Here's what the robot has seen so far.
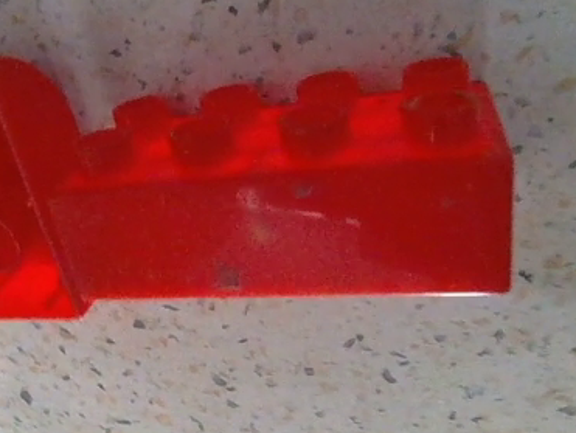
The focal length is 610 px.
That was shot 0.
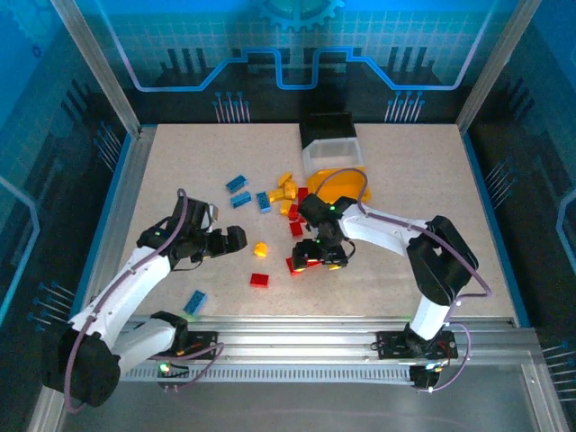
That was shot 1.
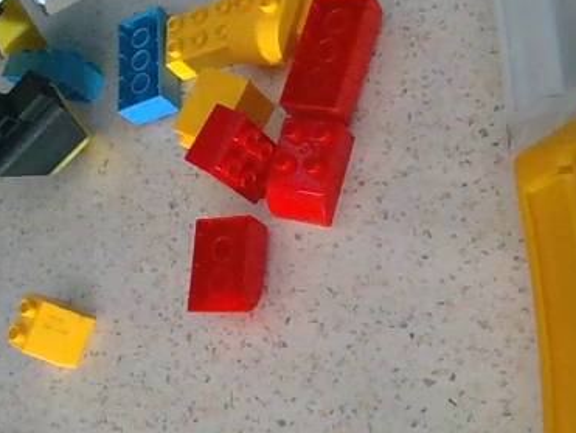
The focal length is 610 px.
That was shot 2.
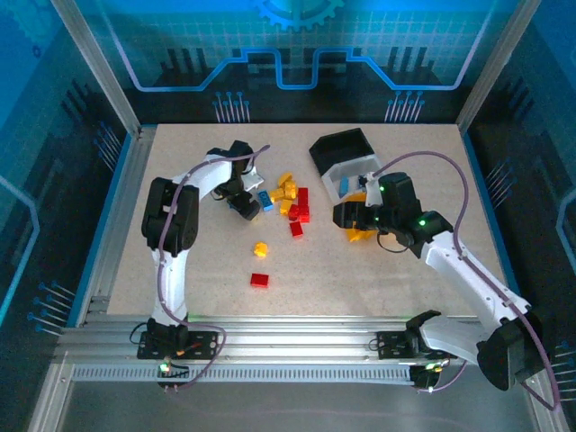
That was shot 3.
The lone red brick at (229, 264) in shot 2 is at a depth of 12 inches.
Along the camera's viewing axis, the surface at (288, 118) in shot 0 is 3 inches out.
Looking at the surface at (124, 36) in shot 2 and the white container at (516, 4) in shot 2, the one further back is the surface at (124, 36) in shot 2.
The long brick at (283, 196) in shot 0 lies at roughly 3 inches from the camera.
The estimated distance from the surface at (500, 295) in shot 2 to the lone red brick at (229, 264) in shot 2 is 5 inches.
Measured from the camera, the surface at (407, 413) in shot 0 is 5 inches away.
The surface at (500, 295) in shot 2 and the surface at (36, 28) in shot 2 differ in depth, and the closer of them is the surface at (500, 295) in shot 2.
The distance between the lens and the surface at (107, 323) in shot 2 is 13 inches.
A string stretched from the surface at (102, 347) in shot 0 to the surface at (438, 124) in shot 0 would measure 4 inches.
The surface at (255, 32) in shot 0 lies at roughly 4 inches from the camera.
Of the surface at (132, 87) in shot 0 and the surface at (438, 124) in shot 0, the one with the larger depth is the surface at (132, 87) in shot 0.
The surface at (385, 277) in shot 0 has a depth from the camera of 3 inches.
